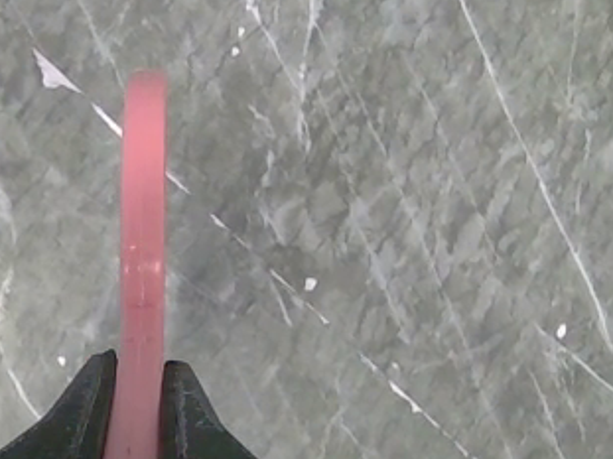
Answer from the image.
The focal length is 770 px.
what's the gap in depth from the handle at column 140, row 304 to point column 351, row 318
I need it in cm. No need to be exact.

24 centimetres

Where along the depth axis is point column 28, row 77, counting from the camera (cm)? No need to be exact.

36 centimetres

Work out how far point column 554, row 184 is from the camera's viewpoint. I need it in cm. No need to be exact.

44 centimetres

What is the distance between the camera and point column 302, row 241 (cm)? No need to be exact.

39 centimetres

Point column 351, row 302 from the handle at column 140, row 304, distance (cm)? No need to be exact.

25 centimetres

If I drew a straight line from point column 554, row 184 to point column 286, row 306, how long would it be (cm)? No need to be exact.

16 centimetres

